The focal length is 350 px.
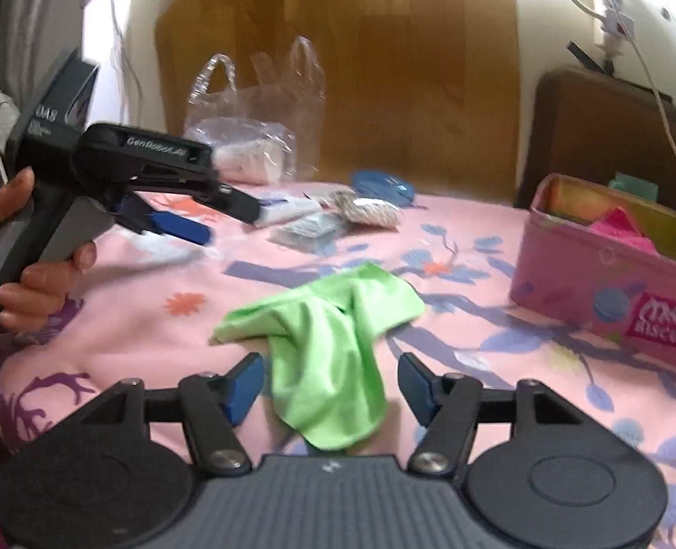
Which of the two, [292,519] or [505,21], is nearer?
[292,519]

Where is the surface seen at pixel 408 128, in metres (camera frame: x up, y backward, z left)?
(0.228, -0.491, -0.109)

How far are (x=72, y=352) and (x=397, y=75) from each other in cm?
52.7

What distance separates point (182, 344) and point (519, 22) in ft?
1.84

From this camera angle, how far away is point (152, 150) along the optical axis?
13.3 centimetres

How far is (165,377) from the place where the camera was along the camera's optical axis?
136 mm

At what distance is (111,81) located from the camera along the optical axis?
0.62 m

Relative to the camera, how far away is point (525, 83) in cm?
38.1

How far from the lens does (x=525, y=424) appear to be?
0.06 m

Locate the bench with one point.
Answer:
[118, 351]

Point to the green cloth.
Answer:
[331,342]

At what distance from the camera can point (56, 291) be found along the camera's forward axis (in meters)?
0.16

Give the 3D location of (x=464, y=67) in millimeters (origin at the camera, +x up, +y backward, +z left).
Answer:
(304, -408, -185)

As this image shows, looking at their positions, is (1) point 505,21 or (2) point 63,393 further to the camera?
(1) point 505,21

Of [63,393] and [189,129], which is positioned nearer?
[63,393]

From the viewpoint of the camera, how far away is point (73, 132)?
0.423ft

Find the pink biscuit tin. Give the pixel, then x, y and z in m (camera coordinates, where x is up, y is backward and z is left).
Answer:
(582,277), at (-0.001, -0.158, -0.138)

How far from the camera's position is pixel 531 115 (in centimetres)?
40.0

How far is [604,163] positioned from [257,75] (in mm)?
596

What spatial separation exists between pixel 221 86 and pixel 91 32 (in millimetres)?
445
